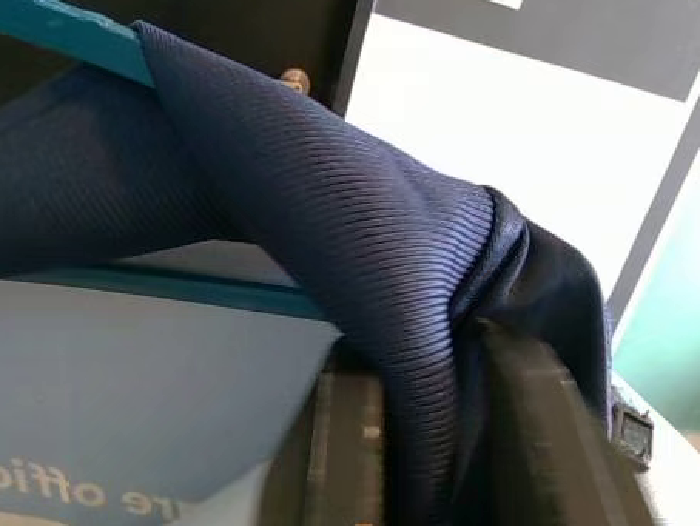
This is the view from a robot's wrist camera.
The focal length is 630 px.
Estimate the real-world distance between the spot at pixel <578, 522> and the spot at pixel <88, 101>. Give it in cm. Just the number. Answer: 9.4
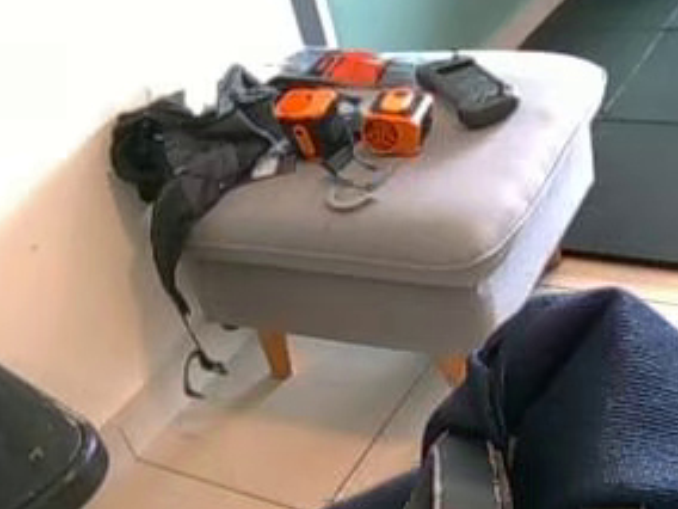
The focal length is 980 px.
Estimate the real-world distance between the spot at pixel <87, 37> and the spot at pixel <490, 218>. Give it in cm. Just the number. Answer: 56.6
